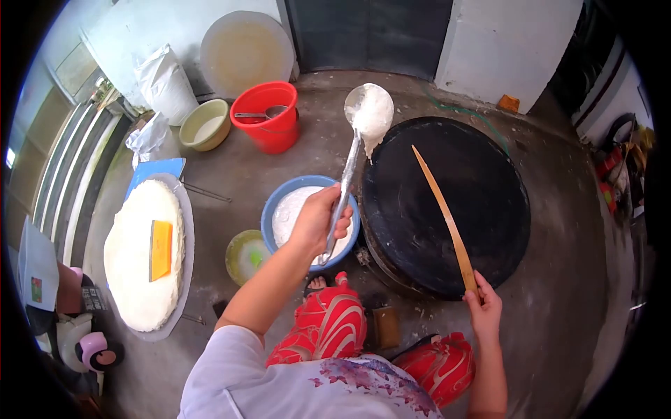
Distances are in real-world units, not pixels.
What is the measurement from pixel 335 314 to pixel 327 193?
21.6 centimetres

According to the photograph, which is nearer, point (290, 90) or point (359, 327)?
point (359, 327)

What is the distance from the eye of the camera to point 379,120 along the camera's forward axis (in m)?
0.388

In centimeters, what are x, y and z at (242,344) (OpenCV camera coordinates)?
(-12.4, 19.8, 22.2)

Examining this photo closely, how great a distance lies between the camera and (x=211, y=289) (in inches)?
29.06

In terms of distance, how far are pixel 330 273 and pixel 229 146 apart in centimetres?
85.7

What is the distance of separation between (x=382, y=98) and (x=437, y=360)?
0.562 m

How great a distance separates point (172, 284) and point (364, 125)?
0.600 metres

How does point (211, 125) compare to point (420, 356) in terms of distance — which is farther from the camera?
point (211, 125)

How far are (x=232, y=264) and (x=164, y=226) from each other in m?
0.340

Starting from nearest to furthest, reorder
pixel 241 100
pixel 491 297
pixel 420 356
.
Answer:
pixel 491 297, pixel 420 356, pixel 241 100

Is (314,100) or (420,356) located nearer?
(420,356)

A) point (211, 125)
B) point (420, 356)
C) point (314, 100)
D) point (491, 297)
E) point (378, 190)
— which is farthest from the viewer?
point (314, 100)

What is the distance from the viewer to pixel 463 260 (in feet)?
1.148

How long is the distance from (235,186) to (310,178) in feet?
1.374

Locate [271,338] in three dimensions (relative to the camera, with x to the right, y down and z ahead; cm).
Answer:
(-24.5, 54.7, 68.2)

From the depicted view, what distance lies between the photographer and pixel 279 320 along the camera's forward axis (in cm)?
69.6

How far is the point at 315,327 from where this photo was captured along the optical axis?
34.7 centimetres

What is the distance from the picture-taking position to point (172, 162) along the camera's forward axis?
61.4cm

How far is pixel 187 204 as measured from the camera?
52.5 cm

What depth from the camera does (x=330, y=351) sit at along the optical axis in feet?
1.088

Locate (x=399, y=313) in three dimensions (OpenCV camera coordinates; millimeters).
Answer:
(242, 431, 696)

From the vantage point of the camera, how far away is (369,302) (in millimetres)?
715
